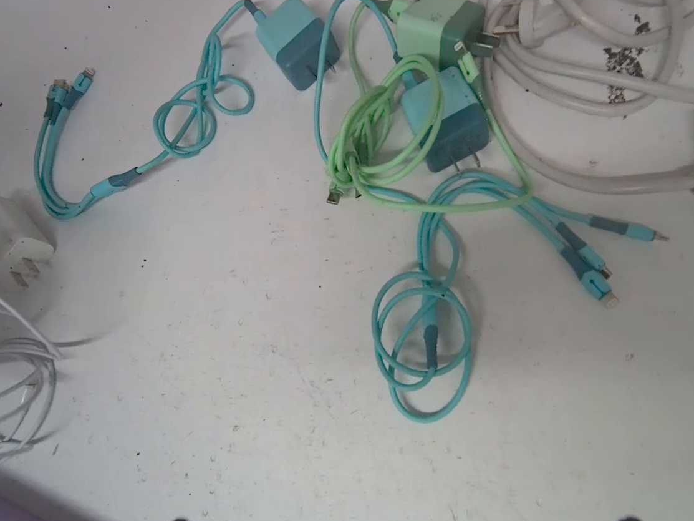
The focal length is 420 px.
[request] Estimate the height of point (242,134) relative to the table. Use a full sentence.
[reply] Relative to the table, the height of point (242,134) is 0.000 metres.
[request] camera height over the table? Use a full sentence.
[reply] The lens's height over the table is 0.241 metres.
